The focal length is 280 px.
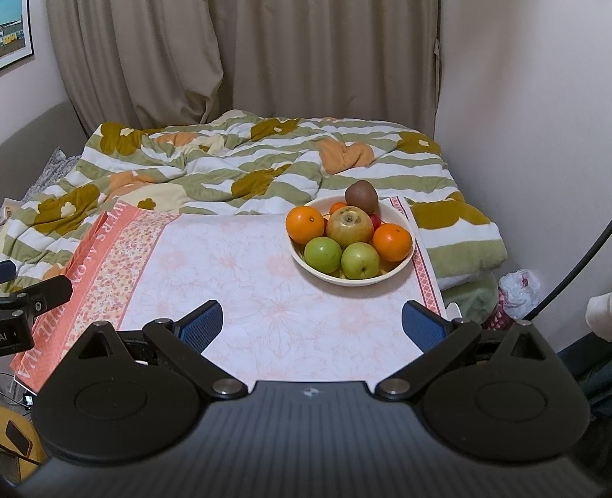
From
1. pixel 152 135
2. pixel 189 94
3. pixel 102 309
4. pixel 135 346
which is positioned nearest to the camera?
pixel 135 346

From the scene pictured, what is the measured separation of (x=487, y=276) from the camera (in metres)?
0.651

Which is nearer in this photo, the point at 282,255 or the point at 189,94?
the point at 282,255

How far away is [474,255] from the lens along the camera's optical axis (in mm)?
581

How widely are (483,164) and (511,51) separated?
0.459 m

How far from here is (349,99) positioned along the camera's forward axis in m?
1.411

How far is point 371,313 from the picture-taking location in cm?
36.8

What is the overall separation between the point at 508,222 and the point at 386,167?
1.571 feet

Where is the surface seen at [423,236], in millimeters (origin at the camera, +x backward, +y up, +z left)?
(-633, -3, -266)

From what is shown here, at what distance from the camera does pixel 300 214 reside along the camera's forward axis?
41.8cm

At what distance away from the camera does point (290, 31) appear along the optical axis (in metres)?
1.148

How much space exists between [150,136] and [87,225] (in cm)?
54.9

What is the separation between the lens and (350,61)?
1.254 metres

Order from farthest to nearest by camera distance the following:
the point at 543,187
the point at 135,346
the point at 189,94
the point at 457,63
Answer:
the point at 189,94 > the point at 457,63 > the point at 543,187 > the point at 135,346

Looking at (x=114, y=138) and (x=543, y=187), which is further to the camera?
(x=114, y=138)

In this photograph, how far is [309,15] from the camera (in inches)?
42.68

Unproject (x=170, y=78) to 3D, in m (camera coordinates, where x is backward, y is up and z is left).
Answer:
(-1.199, 0.817, 0.729)

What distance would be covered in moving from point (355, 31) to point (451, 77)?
51.5 cm

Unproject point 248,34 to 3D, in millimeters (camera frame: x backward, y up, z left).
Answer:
(-1129, 985, 303)

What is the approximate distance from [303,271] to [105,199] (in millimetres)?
941

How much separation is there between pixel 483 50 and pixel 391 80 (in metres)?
0.638

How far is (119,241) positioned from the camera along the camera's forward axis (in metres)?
0.484

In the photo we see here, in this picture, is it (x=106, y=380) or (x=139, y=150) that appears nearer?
(x=106, y=380)
